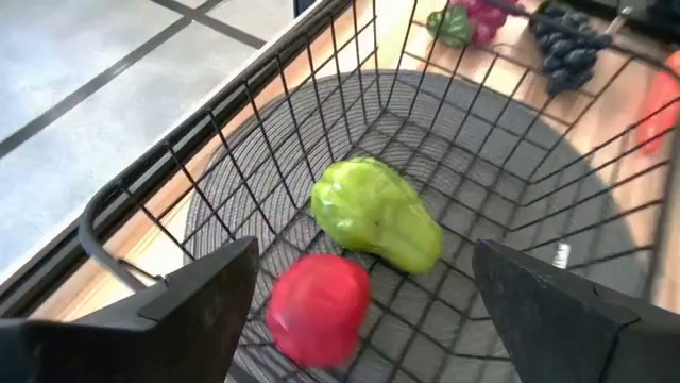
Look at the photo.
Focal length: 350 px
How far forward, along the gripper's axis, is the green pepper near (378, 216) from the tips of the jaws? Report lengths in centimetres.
11.7 centimetres

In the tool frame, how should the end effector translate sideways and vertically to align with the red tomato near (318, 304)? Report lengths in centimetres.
2.4 centimetres to the left / 6.9 centimetres down

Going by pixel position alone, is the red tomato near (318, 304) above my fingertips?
no

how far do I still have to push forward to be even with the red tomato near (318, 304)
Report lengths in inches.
2.5 inches

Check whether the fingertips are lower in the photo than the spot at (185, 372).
no

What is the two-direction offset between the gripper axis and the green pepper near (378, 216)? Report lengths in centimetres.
1.4 centimetres to the right / 3.8 centimetres down

